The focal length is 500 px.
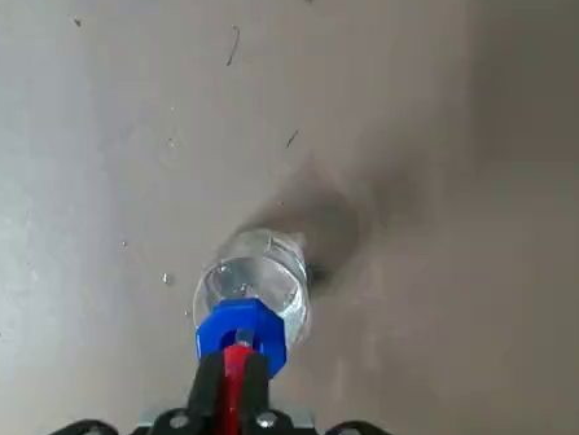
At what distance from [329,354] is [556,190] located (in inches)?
6.41

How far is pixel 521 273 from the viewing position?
0.302m

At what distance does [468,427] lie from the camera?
32.9cm

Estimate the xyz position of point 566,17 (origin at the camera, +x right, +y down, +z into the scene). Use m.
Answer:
(0.145, -0.105, 0.265)

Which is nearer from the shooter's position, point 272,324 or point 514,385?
point 272,324

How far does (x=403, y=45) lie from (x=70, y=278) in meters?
0.237

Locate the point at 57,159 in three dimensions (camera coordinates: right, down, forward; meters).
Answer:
(-0.134, -0.033, 0.283)

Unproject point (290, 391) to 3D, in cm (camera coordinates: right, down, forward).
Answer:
(0.0, 11.1, 32.2)

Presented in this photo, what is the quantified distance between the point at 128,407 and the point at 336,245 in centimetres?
17.3

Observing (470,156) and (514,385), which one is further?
(514,385)

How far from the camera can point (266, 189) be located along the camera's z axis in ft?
0.944

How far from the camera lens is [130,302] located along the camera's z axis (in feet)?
1.004

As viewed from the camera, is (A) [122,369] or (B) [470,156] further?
(A) [122,369]

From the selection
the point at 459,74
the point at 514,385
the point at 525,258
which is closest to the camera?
the point at 459,74

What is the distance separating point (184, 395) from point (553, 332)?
23.2cm

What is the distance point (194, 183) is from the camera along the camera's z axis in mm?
286

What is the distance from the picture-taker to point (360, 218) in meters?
0.292

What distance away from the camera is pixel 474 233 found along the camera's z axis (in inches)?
11.62

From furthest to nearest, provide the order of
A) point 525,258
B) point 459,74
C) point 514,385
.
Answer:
point 514,385 > point 525,258 > point 459,74

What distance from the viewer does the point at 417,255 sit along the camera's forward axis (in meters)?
0.299

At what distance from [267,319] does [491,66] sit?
18.7 centimetres

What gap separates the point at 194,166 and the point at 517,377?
23.7 centimetres

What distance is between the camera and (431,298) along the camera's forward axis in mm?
306
